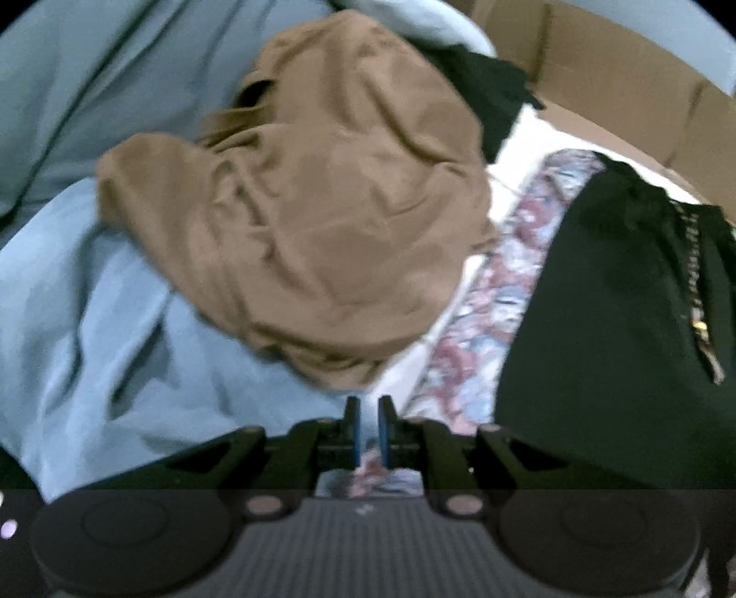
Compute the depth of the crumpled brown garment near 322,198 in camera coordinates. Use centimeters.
27.9 centimeters.
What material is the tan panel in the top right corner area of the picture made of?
Cardboard
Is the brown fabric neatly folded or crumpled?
Crumpled
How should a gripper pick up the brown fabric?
Pinch a raised fold and lift gently
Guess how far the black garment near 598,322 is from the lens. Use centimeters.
24.9 centimeters.
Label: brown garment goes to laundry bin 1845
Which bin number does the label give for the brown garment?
The brown garment goes to laundry bin 1845.
